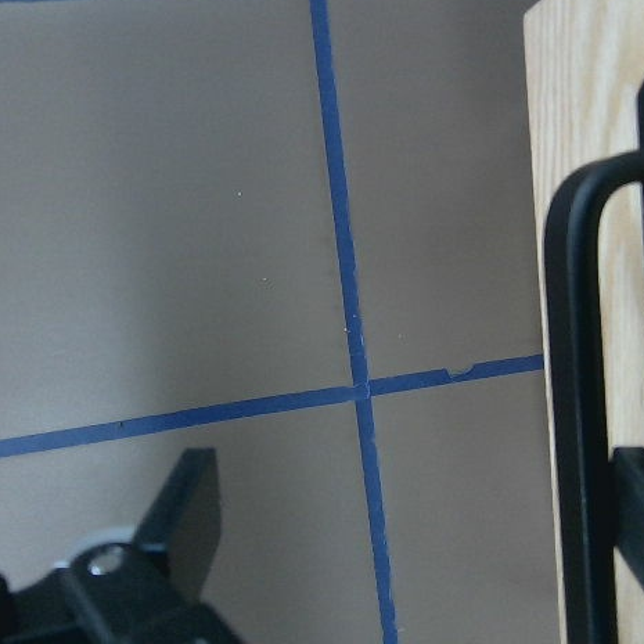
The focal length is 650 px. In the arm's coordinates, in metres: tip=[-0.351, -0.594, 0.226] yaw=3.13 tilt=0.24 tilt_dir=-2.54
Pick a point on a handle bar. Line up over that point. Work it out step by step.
Handle bar: pixel (575, 396)
Spot straight below the gripper: (319, 351)
Error right in the image ~ 0.031 m
Error up in the image ~ 0.021 m (measured parallel to the ground, though from here the point appears below the landing spot)
Image right, in the arm's axes = (cos(yaw), sin(yaw)) = (cos(3.13), sin(3.13)) = (-1.000, 0.012)
Image up, in the arm's axes = (-sin(yaw), cos(yaw)) = (-0.012, -1.000)
Move = error right * image right + error up * image up = 0.031 * (-1.000, 0.012) + 0.021 * (-0.012, -1.000) = (-0.031, -0.021) m
New position = tip + move = (-0.351, -0.594) + (-0.031, -0.021) = (-0.382, -0.615) m
Length of the move = sqrt((-0.031)**2 + (-0.021)**2) = 0.037 m
Already lined up (within 0.02 m)? 0.037 >= 0.02, so no
